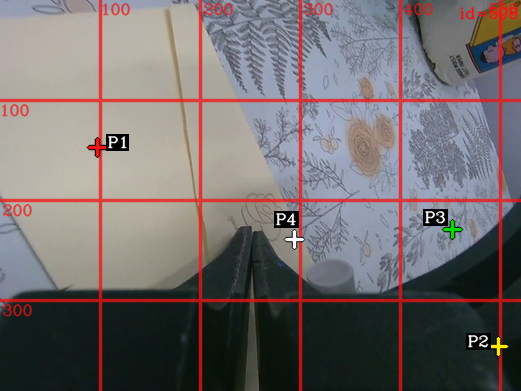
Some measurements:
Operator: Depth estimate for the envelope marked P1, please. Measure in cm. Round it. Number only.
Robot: 12
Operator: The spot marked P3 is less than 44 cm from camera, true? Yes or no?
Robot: Yes.
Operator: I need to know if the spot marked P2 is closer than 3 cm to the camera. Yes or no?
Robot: No.
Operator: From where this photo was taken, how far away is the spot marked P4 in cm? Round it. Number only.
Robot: 17
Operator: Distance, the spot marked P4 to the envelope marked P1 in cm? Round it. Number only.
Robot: 11
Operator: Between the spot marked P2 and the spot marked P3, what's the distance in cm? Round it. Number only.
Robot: 28
